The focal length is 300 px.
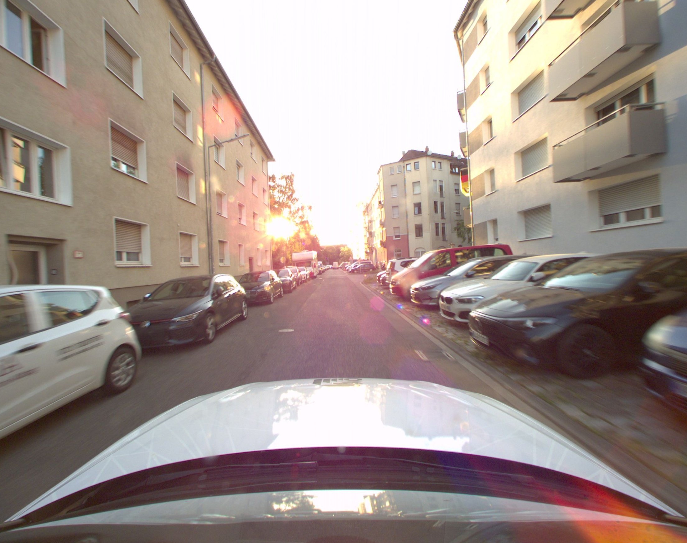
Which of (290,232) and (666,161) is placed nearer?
(666,161)

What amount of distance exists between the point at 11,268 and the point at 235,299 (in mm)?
4645

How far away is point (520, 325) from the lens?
401 cm

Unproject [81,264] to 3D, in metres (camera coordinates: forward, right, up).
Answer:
(7.97, -7.18, 0.20)

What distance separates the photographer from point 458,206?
50605mm

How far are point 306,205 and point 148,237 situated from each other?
121 ft

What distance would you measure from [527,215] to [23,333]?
1667 cm

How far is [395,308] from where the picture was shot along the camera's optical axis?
10.0 metres

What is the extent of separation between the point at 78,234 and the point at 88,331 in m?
6.43

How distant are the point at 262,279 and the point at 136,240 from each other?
4.76 metres

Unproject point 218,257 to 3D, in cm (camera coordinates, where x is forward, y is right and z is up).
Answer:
(1743, -743, 80)

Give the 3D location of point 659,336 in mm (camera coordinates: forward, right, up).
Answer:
(2807, 2819, -571)

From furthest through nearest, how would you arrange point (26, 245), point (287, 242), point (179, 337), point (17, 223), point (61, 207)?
point (287, 242)
point (61, 207)
point (26, 245)
point (17, 223)
point (179, 337)

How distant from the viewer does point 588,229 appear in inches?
416

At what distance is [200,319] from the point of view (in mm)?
5943

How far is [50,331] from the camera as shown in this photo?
2954mm

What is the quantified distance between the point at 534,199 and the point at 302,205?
115ft

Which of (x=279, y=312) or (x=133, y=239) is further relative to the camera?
(x=133, y=239)

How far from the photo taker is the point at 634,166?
8.89 m

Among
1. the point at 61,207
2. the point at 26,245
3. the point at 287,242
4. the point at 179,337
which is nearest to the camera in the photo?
the point at 179,337

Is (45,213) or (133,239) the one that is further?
(133,239)

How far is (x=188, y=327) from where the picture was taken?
18.6ft

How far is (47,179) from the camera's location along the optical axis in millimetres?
7737
